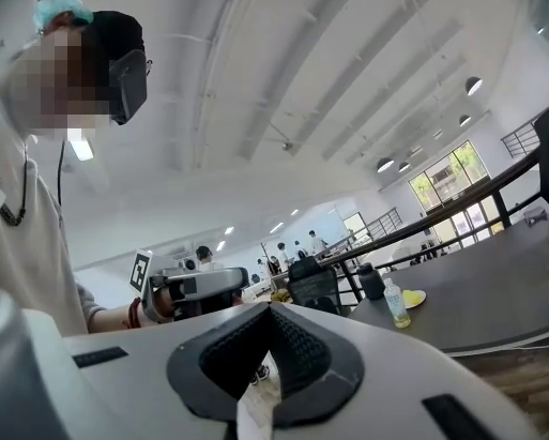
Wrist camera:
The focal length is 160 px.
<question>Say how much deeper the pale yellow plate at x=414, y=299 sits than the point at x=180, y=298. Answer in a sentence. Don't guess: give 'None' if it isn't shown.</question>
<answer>The additional distance from the camera to the pale yellow plate at x=414, y=299, beyond the point at x=180, y=298, is 18 cm.</answer>
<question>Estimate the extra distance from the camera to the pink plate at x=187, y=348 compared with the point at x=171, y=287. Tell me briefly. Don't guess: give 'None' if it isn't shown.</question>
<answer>None</answer>
